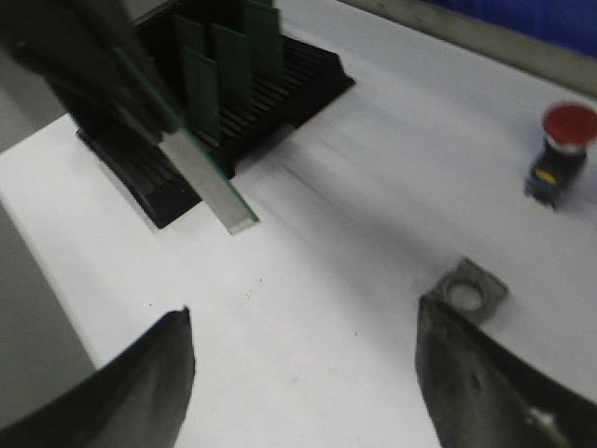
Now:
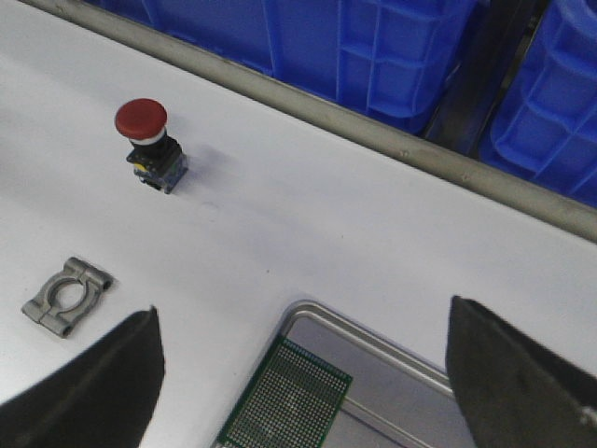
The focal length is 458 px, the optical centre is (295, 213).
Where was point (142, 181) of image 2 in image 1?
[527, 192]
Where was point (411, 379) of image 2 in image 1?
out of view
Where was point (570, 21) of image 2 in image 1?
out of view
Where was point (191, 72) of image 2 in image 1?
[566, 86]
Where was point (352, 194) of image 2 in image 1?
out of view
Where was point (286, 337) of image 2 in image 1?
out of view
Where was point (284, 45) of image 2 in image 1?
out of view
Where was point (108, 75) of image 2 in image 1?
[473, 85]
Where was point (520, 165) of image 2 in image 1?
out of view
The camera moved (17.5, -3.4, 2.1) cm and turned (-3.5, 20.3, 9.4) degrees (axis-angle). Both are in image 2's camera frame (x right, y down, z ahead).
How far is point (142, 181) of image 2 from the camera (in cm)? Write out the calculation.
In image 1: (527, 192)
Lens distortion: small
Corrected for the turn = (527, 192) rotated by (3.5, -20.3, -9.4) degrees = (341, 146)
Shift in x = 341 - 142 = 199 px
Pixels from centre = 341 - 295 = 46 px
Depth = (focal length * move right - pixels from centre * move ahead) / shift = (458 * 17.5 - 46 * 2.1) / 199 = (8015 - 96.6) / 199 = 7918.4 / 199 = 39.8 cm
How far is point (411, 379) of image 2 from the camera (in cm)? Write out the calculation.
In image 1: out of view, so can't triangulate
Depth by eye ~ 32.2 cm
